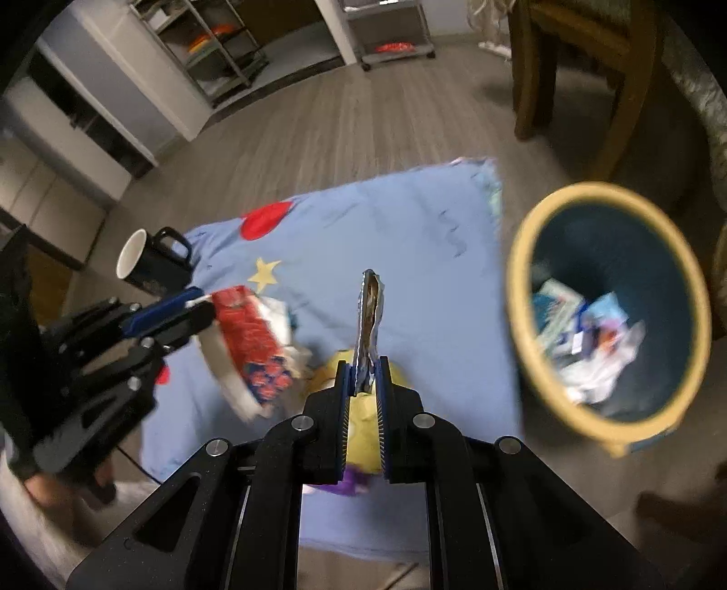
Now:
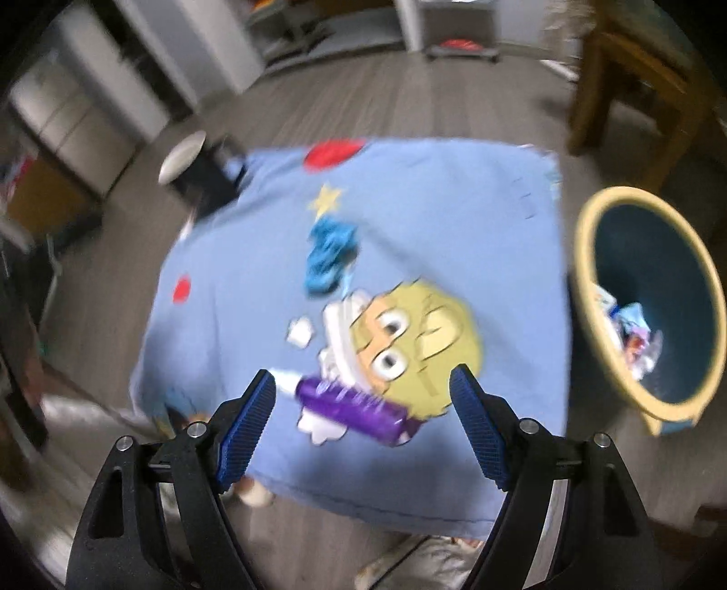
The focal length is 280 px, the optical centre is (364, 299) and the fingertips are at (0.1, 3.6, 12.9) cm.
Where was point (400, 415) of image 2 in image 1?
[353, 471]
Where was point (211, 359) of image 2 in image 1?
[198, 433]
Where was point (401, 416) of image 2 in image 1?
[353, 472]
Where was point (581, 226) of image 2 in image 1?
[515, 251]
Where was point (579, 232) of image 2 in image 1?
[512, 258]
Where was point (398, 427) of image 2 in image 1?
[351, 480]
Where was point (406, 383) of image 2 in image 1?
[356, 442]
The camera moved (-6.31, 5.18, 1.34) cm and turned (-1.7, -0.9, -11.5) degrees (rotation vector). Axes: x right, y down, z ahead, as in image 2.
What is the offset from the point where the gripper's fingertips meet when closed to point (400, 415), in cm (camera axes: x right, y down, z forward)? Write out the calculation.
In image 1: (353, 471)
Lens distortion: too large to triangulate
Depth ≈ 18.9 cm
Right of the camera ≈ 2.6 cm
Down from the camera ≈ 8.4 cm
From the fingertips = (right, down, depth) − fingertips = (2.6, 8.4, 18.9) − (0.1, 3.6, 12.9) = (2.5, 4.8, 6.0) cm
Between the fingers? no
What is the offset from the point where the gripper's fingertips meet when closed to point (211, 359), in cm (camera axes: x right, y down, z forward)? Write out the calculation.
In image 1: (198, 433)
Lens distortion: too large to triangulate
Depth ≈ 27.6 cm
Right of the camera ≈ -17.3 cm
Down from the camera ≈ 6.8 cm
From the fingertips = (right, down, depth) − fingertips = (-17.3, 6.8, 27.6) − (0.1, 3.6, 12.9) = (-17.4, 3.2, 14.7) cm
Between the fingers? no
